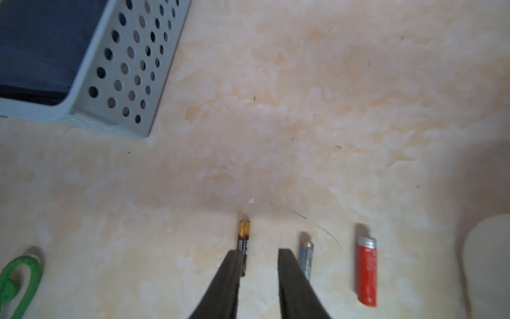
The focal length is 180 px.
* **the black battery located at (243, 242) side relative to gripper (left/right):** left
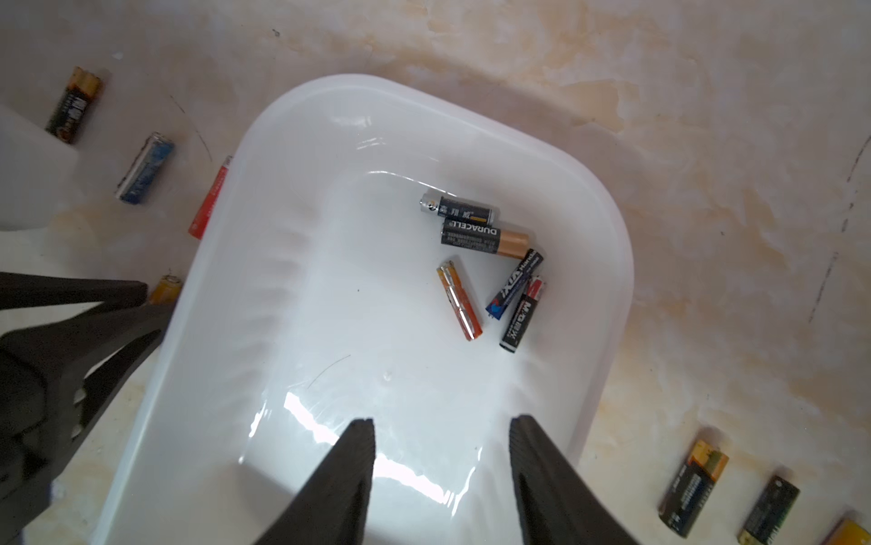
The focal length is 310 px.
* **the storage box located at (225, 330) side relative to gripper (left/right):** left
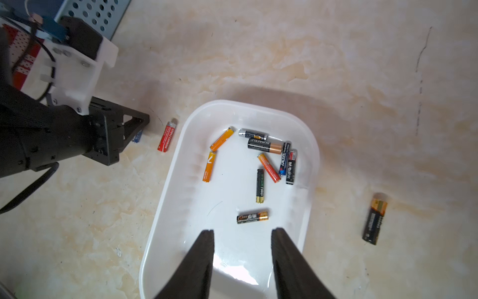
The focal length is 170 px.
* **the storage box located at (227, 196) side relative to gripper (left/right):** left
